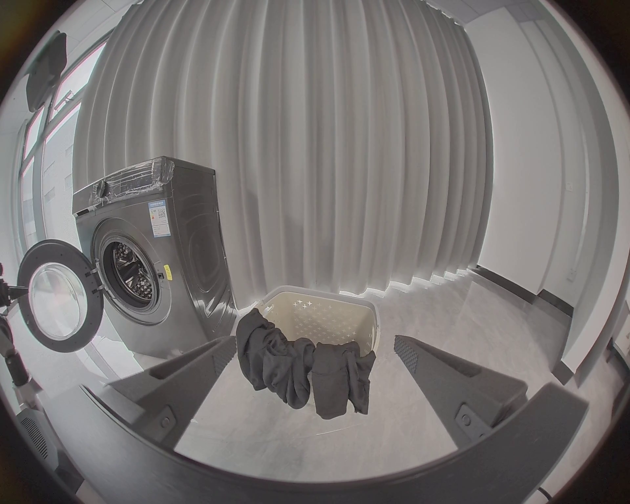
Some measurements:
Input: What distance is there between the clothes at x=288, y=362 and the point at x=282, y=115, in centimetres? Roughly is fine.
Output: 106cm.
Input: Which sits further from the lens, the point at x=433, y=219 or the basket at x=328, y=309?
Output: The point at x=433, y=219.
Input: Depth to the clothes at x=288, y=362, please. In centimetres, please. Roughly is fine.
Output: 35cm.
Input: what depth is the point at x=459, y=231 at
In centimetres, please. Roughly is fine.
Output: 119cm.
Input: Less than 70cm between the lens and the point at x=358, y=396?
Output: Yes.
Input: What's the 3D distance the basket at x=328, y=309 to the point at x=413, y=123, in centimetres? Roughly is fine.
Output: 122cm.
